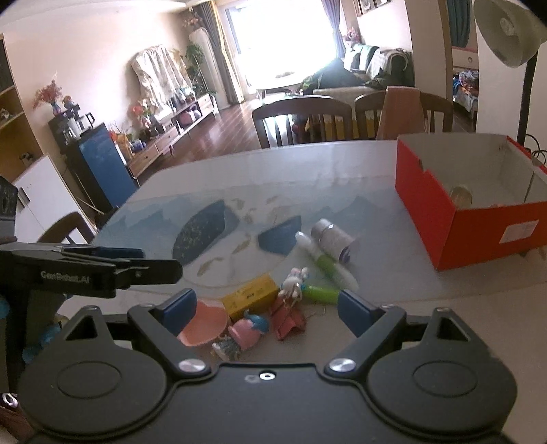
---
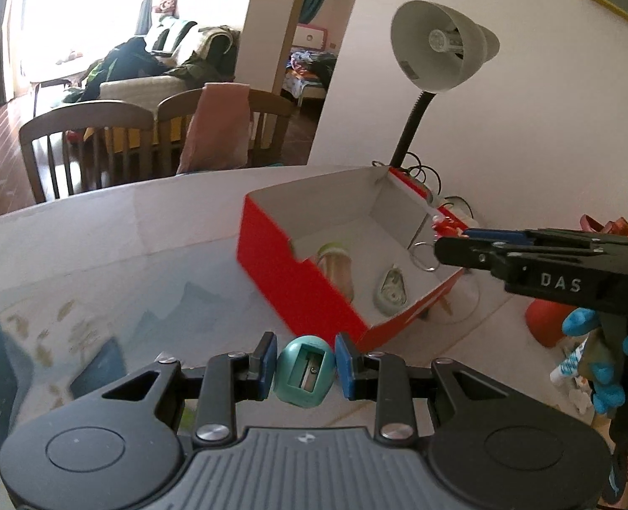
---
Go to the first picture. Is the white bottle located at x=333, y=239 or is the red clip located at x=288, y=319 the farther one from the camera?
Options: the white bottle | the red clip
the white bottle
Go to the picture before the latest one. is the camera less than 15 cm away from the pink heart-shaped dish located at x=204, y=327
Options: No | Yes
No
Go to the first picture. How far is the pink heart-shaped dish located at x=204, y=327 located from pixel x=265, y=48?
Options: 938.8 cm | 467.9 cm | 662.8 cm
467.9 cm
